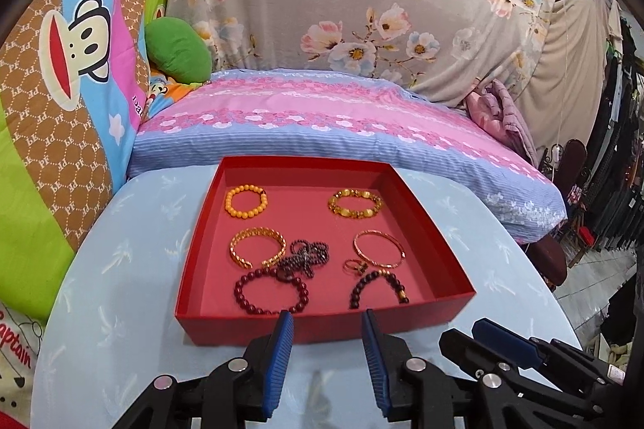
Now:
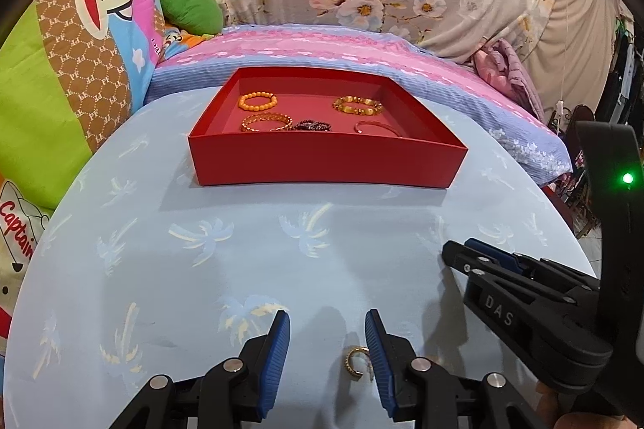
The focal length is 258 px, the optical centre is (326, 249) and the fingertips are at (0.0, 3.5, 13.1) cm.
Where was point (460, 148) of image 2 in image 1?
[468, 294]
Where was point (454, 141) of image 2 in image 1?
[461, 283]
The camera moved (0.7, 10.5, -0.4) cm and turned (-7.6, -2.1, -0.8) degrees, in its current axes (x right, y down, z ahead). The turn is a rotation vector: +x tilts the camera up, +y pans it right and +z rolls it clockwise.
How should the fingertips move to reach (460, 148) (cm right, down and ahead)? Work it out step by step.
Same point in image 1: (468, 294)
Lens distortion: too large to triangulate
Estimated depth ≈ 19.6 cm
Right of the camera ≈ 12.1 cm
Down from the camera ≈ -9.0 cm
From the fingertips = (right, down, depth) − fingertips = (12.1, -9.0, 19.6) − (0.0, 3.5, 13.1) = (12.1, -12.5, 6.5) cm
Would closing now pinch that exact spot? no
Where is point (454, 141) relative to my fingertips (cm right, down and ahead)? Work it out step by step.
Same point in image 1: (461, 283)
Lens distortion: too large to triangulate
Estimated depth ≈ 21.4 cm
Right of the camera ≈ 12.6 cm
Down from the camera ≈ -10.5 cm
From the fingertips = (right, down, depth) − fingertips = (12.6, -10.5, 21.4) − (0.0, 3.5, 13.1) = (12.6, -14.0, 8.3) cm
Would closing now pinch that exact spot? no
